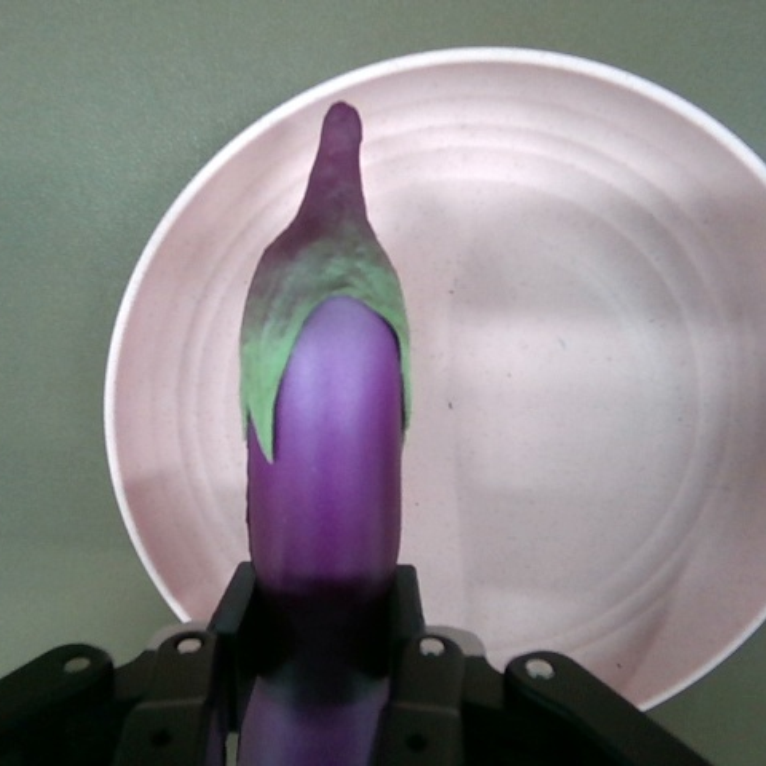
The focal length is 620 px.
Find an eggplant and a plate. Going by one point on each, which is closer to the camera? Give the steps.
Eggplant: pixel (324, 326), depth ~ 11.6 cm
Plate: pixel (626, 446), depth ~ 18.1 cm
Comparison: 11.6 < 18.1
Closer: eggplant
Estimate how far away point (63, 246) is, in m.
0.184
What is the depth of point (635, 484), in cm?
18.4
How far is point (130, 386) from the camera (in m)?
0.171
